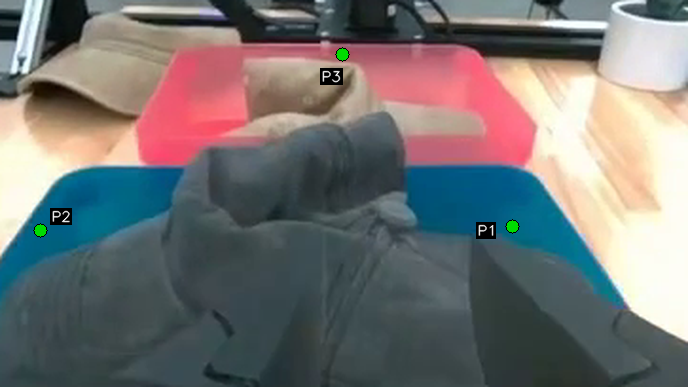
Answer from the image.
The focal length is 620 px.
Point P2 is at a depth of 30 cm.
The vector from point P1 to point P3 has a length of 26 cm.
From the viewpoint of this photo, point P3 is 53 cm away.
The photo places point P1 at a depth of 33 cm.
